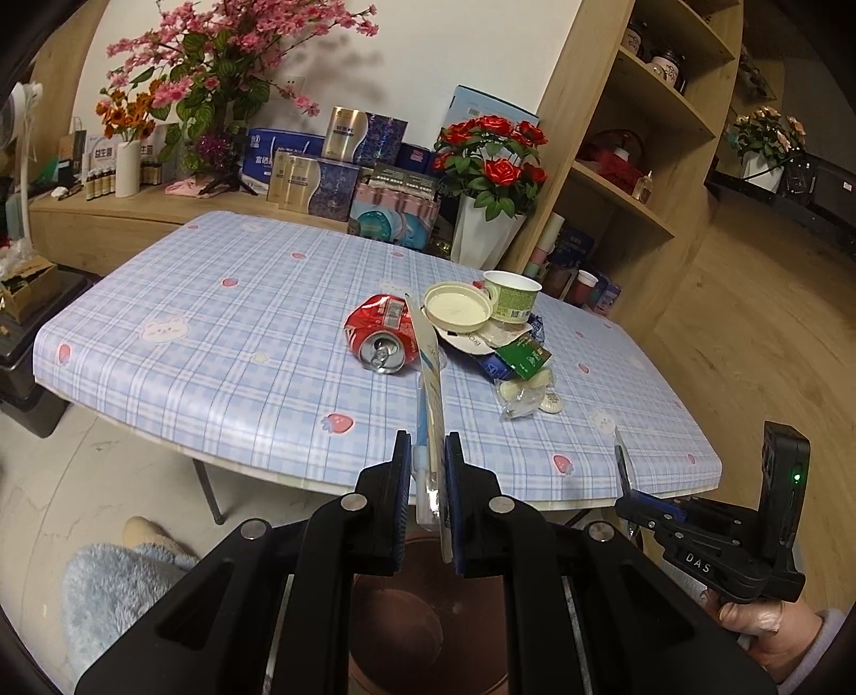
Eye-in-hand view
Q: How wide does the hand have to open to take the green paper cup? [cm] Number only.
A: 7.0
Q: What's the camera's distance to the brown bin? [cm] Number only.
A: 48.7
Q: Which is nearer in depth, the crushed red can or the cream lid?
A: crushed red can
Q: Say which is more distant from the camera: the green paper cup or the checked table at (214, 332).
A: green paper cup
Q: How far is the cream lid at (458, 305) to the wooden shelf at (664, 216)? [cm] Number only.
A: 84.3
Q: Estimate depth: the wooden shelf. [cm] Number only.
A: 75.6
